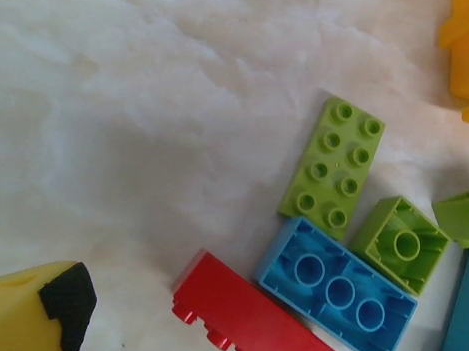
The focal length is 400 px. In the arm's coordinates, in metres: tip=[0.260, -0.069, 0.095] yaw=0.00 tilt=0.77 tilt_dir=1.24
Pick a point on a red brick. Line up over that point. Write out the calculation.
Red brick: at (252, 332)
Where the gripper would land: (239, 270)
Offset right in the picture ≈ 0.006 m
Offset up in the picture ≈ -0.022 m
Picture right, in the arm's axes = (cos(yaw), sin(yaw)) = (cos(0.00), sin(0.00)) = (1.000, 0.000)
Picture up, in the arm's axes = (-sin(yaw), cos(yaw)) = (0.000, 1.000)
Move = offset right × picture right + offset up × picture up = 0.006 × (1.000, 0.000) + (-0.022) × (0.000, 1.000) = (0.006, -0.022) m
Goal = tip + move = (0.260, -0.069) + (0.006, -0.022) = (0.266, -0.091) m
Length of the move = √(0.006² + (-0.022)²) = 0.023 m
Lined up before the move (within 0.02 m)? 0.023 ≥ 0.02, so no
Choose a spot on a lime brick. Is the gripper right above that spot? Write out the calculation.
Lime brick: at (332, 167)
Where the gripper would land: (239, 270)
Offset right in the picture ≈ 0.047 m
Offset up in the picture ≈ 0.044 m
Picture right, in the arm's axes = (cos(yaw), sin(yaw)) = (cos(0.00), sin(0.00)) = (1.000, 0.000)
Picture up, in the arm's axes = (-sin(yaw), cos(yaw)) = (0.000, 1.000)
Move = offset right × picture right + offset up × picture up = 0.047 × (1.000, 0.000) + 0.044 × (0.000, 1.000) = (0.047, 0.044) m
Goal = tip + move = (0.260, -0.069) + (0.047, 0.044) = (0.307, -0.025) m
Length of the move = √(0.047² + 0.044²) = 0.064 m
Lined up (within 0.02 m)? 0.064 ≥ 0.02, so no
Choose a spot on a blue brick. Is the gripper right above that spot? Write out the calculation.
Blue brick: at (337, 292)
Where the gripper would land: (239, 270)
Offset right in the picture ≈ 0.045 m
Offset up in the picture ≈ -0.010 m
Picture right, in the arm's axes = (cos(yaw), sin(yaw)) = (cos(0.00), sin(0.00)) = (1.000, 0.000)
Picture up, in the arm's axes = (-sin(yaw), cos(yaw)) = (0.000, 1.000)
Move = offset right × picture right + offset up × picture up = 0.045 × (1.000, 0.000) + (-0.010) × (0.000, 1.000) = (0.045, -0.010) m
Goal = tip + move = (0.260, -0.069) + (0.045, -0.010) = (0.305, -0.079) m
Length of the move = √(0.045² + (-0.010)²) = 0.046 m
Lined up (within 0.02 m)? 0.046 ≥ 0.02, so no
